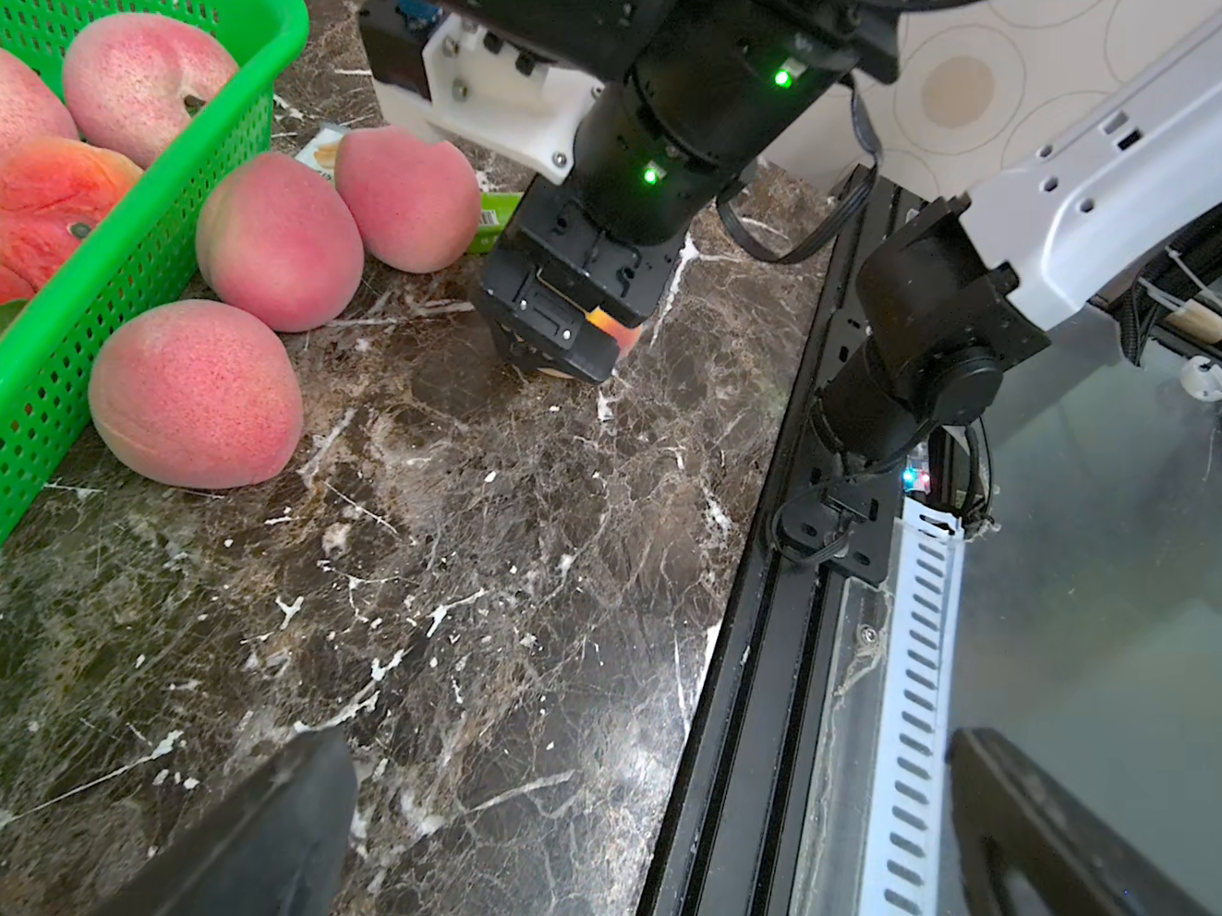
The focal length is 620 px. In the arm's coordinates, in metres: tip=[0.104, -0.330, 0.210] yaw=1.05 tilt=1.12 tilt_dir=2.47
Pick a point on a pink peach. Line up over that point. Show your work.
Pink peach: at (280, 244)
Going straight down, the gripper lands at: (501, 840)
Offset right in the picture ~ -0.138 m
Offset up in the picture ~ 0.215 m
Picture right, in the arm's axes = (cos(yaw), sin(yaw)) = (cos(1.05), sin(1.05)) = (0.498, 0.867)
Picture up, in the arm's axes = (-sin(yaw), cos(yaw)) = (-0.867, 0.498)
Move = offset right * picture right + offset up * picture up = -0.138 * (0.498, 0.867) + 0.215 * (-0.867, 0.498) = (-0.255, -0.013) m
Target = tip + move = (0.104, -0.330) + (-0.255, -0.013) = (-0.151, -0.343) m
Length of the move = sqrt((-0.255)**2 + (-0.013)**2) = 0.255 m
Lined up to begin with (within 0.02 m)? 0.255 >= 0.02, so no
